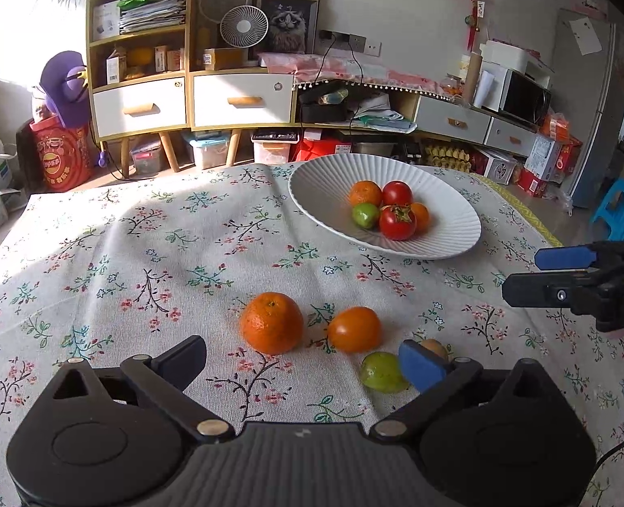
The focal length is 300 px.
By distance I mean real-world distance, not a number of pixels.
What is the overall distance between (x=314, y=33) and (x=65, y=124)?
109.9cm

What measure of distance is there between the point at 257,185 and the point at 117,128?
921 mm

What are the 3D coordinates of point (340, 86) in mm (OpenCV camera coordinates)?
(112, -641, 1027)

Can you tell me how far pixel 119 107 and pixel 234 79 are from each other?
0.44 meters

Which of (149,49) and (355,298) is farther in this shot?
(149,49)

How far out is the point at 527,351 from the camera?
0.21 metres

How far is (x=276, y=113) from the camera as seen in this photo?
3.428 ft

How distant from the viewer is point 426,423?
0.194 feet

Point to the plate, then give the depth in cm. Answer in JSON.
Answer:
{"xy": [453, 241], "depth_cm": 27.5}

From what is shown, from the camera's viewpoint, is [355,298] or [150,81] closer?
[355,298]

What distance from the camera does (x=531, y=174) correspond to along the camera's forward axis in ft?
4.80

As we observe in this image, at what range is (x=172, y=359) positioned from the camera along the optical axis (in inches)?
4.11

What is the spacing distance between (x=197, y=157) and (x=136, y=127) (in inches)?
11.32

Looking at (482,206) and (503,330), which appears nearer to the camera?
(503,330)

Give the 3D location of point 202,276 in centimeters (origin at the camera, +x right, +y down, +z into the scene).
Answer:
(-9.4, 1.9, 24.6)

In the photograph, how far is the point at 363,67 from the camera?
1.04 m

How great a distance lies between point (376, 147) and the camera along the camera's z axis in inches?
50.02

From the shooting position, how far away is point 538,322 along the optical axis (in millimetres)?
233
